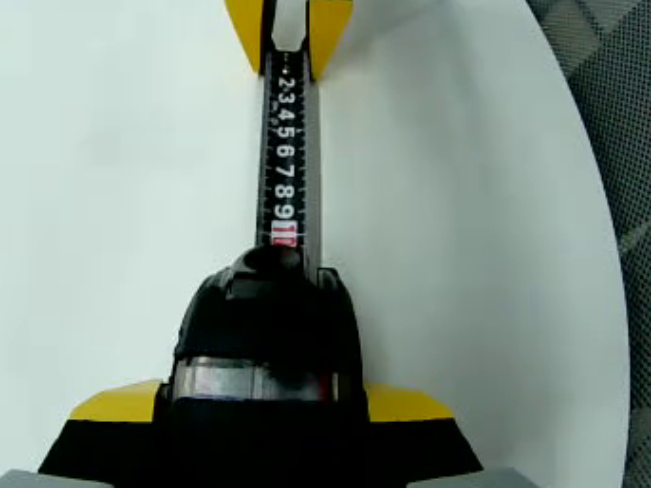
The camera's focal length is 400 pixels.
The 3D distance between the surface at (278, 63) and the surface at (217, 204) comes to 8 centimetres.
Relative to the camera, the surface at (500, 84) sits at a depth of 21 centimetres.
The estimated depth of the surface at (393, 168) from the camera is 19 centimetres.
The picture puts the surface at (403, 316) at a depth of 17 centimetres.
Of the surface at (488, 316) and the surface at (509, 80), the shallower in depth is the surface at (488, 316).
As the crow flies, the surface at (488, 316) to the surface at (509, 80) is 14 centimetres.
In this image, the depth of the surface at (217, 204) is roughly 18 centimetres.
